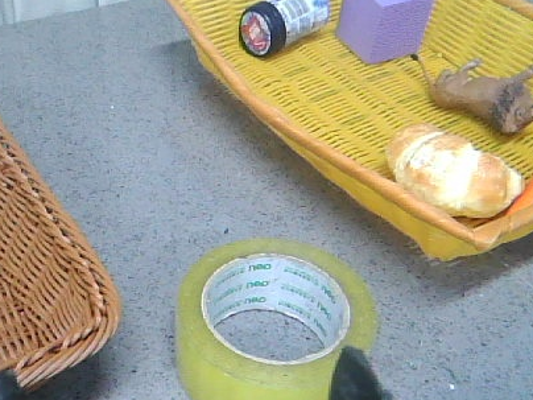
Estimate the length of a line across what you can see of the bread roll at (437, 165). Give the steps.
Physical size ≈ 9.0 cm
Edges: (392, 140), (508, 205)
Size in the image = √((508 - 392)² + (205 - 140)²) = 133 px
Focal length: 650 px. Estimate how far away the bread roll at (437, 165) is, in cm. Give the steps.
Distance from the camera = focal length · physical size / size in the image = 650 · 9.0 / 133 = 44.0 cm
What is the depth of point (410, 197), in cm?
38.5
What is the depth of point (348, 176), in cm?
42.1
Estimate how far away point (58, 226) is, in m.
0.366
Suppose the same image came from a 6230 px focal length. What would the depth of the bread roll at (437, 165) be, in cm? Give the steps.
Distance from the camera = focal length · physical size / size in the image = 6230 · 9.0 / 133 = 421.6 cm
